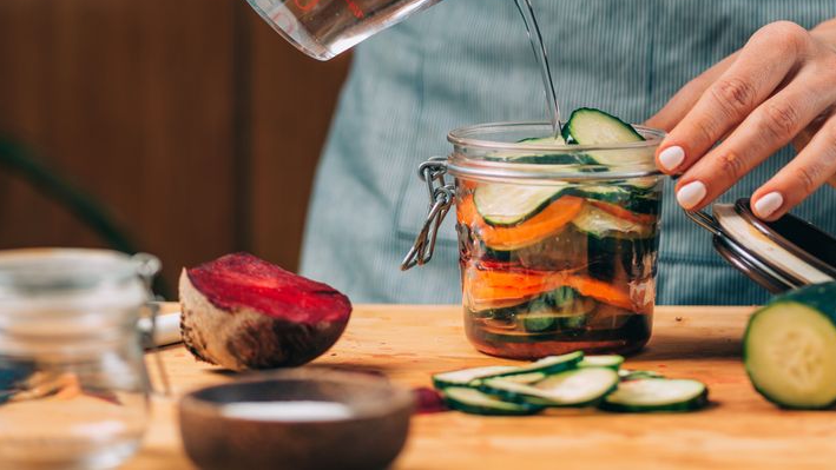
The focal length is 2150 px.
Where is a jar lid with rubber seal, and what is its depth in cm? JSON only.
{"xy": [795, 255], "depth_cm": 100.2}
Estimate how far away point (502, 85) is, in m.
1.293
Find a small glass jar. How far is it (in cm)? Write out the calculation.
Location: (550, 238)
Opposite edges: (459, 130), (640, 346)
Span in pixels = sqrt((640 - 459)^2 + (346 - 130)^2) = 282 px
Real span: about 13.0 cm
Distance from the camera = focal length * real span / span in pixels = 2150 * 13.0 / 282 = 99.1 cm
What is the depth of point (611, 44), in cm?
126.0
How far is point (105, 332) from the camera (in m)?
0.845
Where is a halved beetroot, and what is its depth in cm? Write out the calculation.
Location: (258, 313)
Opposite edges: (183, 305), (346, 324)
Span in pixels = sqrt((346 - 183)^2 + (324 - 305)^2) = 164 px
Real span: about 7.4 cm
Distance from the camera = focal length * real span / span in pixels = 2150 * 7.4 / 164 = 97.0 cm
